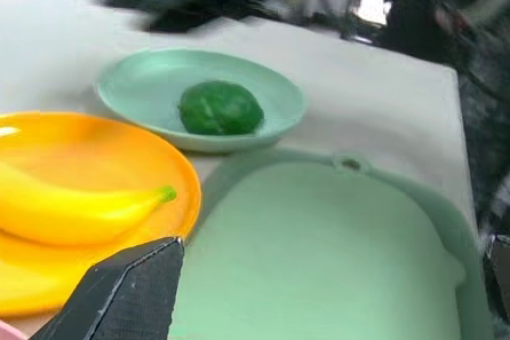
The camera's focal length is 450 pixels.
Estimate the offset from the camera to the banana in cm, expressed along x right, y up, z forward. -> (-15.9, 0.2, 27.1)
